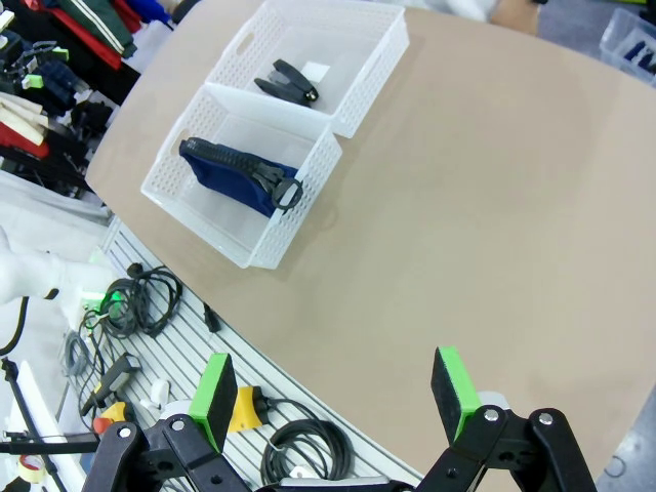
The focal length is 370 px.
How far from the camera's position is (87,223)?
1.813 m

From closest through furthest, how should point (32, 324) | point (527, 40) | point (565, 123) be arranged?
point (565, 123), point (527, 40), point (32, 324)

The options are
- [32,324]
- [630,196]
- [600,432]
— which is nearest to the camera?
[600,432]

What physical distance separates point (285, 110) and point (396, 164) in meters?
0.171

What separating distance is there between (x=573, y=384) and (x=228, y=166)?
49.9 centimetres

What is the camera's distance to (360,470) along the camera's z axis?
0.522m

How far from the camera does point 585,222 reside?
0.360m

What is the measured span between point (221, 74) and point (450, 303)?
529mm

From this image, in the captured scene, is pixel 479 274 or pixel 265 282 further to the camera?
pixel 265 282

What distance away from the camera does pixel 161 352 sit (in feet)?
2.468

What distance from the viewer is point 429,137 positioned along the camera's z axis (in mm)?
465

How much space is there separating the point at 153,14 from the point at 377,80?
1801mm

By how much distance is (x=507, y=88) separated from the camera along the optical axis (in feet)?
1.418

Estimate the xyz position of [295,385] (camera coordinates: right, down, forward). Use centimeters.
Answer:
(-5.5, 22.4, 60.5)

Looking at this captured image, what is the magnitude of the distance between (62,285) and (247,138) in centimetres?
58.5

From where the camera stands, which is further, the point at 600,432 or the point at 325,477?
the point at 325,477

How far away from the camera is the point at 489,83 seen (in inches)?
17.50

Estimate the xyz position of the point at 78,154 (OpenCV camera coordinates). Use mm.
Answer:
(-2009, -799, 2452)

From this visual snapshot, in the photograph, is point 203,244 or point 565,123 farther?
point 203,244

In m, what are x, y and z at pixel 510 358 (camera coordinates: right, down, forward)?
(0.201, 0.115, 0.366)

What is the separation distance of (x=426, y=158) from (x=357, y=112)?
118mm

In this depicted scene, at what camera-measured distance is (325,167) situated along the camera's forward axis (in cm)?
48.9

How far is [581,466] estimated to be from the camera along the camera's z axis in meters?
0.066
